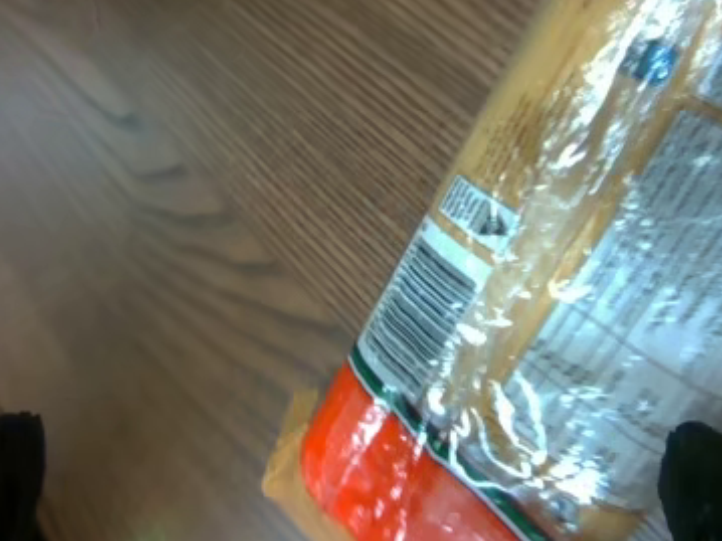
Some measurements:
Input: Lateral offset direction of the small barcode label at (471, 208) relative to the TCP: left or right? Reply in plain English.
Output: right
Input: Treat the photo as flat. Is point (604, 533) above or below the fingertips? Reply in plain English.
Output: Point (604, 533) appears below the fingertips in the photo.
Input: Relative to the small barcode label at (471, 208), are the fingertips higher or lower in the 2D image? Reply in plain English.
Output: In the 2D image, the fingertips appear lower than the small barcode label at (471, 208).
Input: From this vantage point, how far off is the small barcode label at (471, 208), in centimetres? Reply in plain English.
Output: 16.0 centimeters from the camera.
